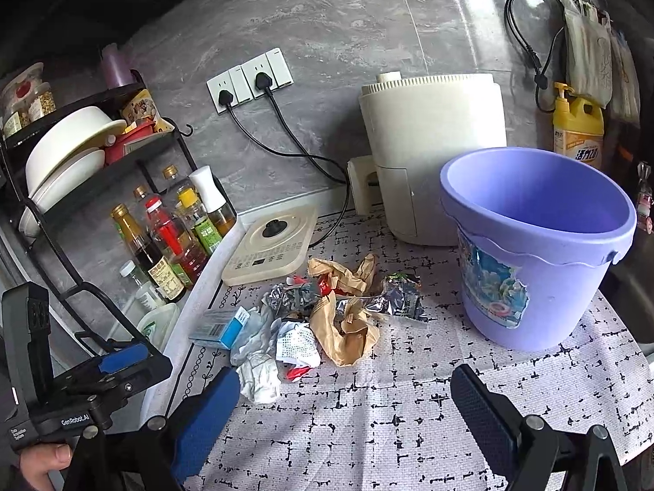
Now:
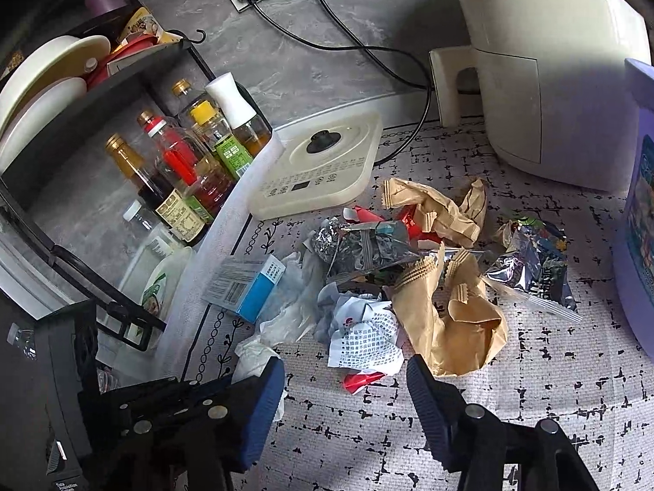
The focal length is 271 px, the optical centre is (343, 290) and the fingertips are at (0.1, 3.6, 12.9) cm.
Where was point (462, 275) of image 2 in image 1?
[352, 310]
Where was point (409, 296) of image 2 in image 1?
[316, 318]
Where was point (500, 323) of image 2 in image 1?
[368, 330]
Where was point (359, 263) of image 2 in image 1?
[293, 306]
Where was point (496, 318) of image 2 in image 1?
[365, 327]
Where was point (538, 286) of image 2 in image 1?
[401, 312]
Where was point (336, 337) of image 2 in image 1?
[279, 343]
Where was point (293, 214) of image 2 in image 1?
[253, 282]
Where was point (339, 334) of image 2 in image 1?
[280, 339]
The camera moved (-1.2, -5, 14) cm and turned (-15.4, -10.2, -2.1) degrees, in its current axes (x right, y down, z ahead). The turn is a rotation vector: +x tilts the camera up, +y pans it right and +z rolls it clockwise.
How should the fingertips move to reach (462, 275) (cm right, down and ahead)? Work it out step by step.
Match in image 1: (352, 310)
Lens distortion: too large to triangulate
Depth ≈ 16.9 cm
Right of the camera ≈ 8.0 cm
Down from the camera ≈ -1.0 cm
From the fingertips = (right, down, depth) − fingertips = (8.0, -1.0, 16.9) − (0.1, 3.6, 12.9) = (7.9, -4.6, 4.0) cm
Between the fingers? no
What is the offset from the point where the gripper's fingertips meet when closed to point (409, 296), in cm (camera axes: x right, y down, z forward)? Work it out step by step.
Match in image 1: (316, 318)
Lens distortion: small
Without the rotation = (316, 318) rotated by (15.4, 10.2, 2.1) degrees = (365, 244)
Disparity in y = 244 − 296 = -52 px
Pixels from centre = 244 − 290 = -46 px
Depth = (focal length × move down − pixels from centre × move ahead) / disparity = (271 × (-5) − (-46) × 14) / (-52) = (-1355 − (-644)) / (-52) = -711 / (-52) = 13.7 cm
Right of the camera = (x − centre x) × depth / focal length = (409 − 343) × 13.7 / 271 = 3.3 cm
Down from the camera = (y − centre y) × depth / focal length = (296 − 290) × 13.7 / 271 = 0.3 cm
From the fingertips = (right, down, depth) − fingertips = (3.3, 0.3, 13.7) − (0.1, 3.6, 12.9) = (3.2, -3.3, 0.8) cm
Between the fingers? no
